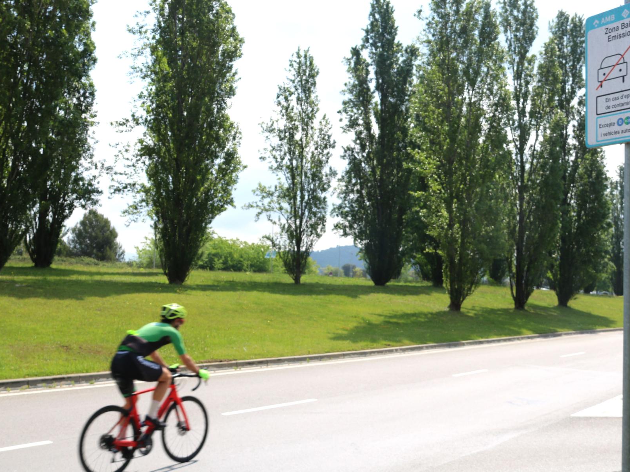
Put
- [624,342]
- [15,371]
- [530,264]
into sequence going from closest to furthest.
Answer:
[624,342], [15,371], [530,264]

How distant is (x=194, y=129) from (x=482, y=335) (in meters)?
17.3

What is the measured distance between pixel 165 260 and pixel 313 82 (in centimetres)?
1774

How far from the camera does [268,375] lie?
13.2 m

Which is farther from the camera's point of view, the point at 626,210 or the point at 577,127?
the point at 577,127

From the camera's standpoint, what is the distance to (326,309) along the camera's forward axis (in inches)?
1056

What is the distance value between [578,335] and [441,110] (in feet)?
45.8

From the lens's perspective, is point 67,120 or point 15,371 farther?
point 67,120

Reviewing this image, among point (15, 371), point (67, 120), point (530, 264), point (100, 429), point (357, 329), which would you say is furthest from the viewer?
point (530, 264)

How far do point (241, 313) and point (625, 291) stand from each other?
64.0 feet

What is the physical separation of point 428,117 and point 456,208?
5539 millimetres

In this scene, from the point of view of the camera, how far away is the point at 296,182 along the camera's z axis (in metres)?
39.0

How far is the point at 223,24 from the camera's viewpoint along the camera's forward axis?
31.3m

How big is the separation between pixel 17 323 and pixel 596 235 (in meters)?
42.1

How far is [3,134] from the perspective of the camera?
23161 millimetres

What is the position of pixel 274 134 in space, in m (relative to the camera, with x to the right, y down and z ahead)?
(-2.79, -7.02, 39.29)

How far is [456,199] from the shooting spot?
30.6 metres

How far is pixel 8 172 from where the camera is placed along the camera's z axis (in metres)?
23.4

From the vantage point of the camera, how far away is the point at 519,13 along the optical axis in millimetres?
40096

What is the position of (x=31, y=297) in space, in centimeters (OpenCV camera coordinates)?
(-991, 215, 2002)

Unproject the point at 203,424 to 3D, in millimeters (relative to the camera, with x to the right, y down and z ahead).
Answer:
(-1377, 2323, 7065)

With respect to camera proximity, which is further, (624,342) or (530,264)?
(530,264)

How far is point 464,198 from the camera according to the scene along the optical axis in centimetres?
3054
